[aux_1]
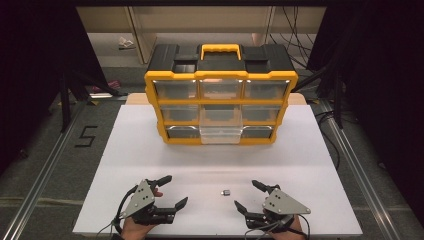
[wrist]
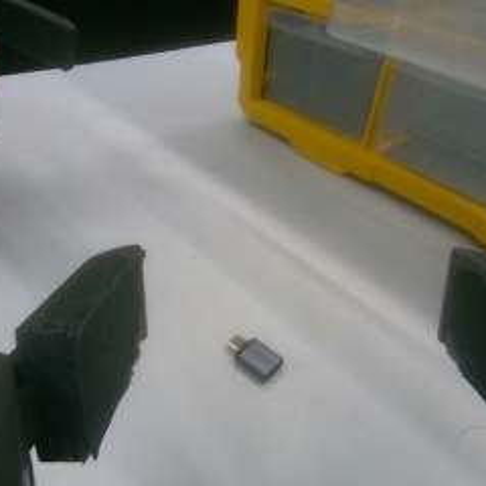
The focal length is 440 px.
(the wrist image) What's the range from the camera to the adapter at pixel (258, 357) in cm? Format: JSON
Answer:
{"answer_cm": 20.5}
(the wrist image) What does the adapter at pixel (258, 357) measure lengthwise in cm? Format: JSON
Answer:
{"answer_cm": 2.7}
